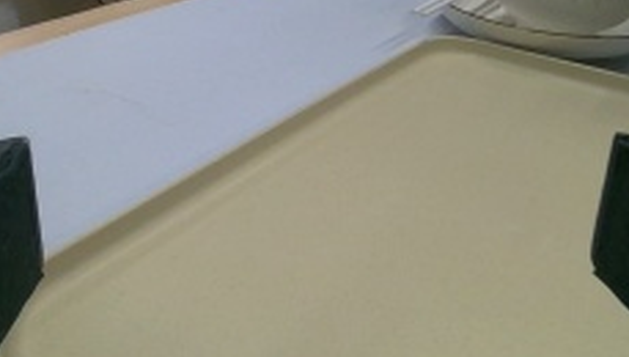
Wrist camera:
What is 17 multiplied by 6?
17 multiplied by 6 is 102.
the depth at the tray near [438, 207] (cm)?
28.6cm
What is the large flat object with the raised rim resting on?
It is resting on a table with a pale blue surface or cloth.
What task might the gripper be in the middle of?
It seems to be working over a tray on a table, perhaps to place something on it or clear it, though the exact task isn't clear.
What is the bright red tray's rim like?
The tray is actually pale yellow or beige, and its rim is slightly raised.
